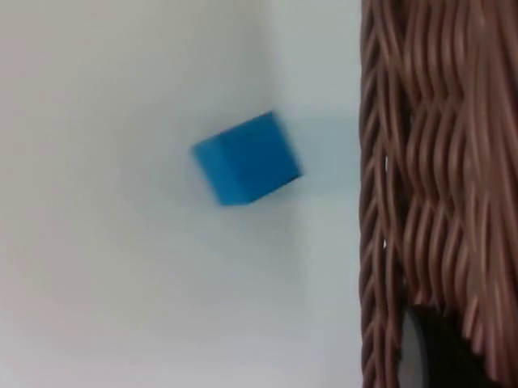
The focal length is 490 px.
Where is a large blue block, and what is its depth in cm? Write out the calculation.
Position in the image: (247, 161)
Endpoints: (208, 179), (288, 144)
Size in the image = √((288 - 208)² + (179 - 144)²) = 87 px
Real size ≈ 6.3 cm
Depth = focal length · real size / size in the image = 490 · 6.3 / 87 = 35.5 cm
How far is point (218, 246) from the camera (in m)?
0.365
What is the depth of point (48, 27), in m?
0.320
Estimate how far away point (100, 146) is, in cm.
33.1
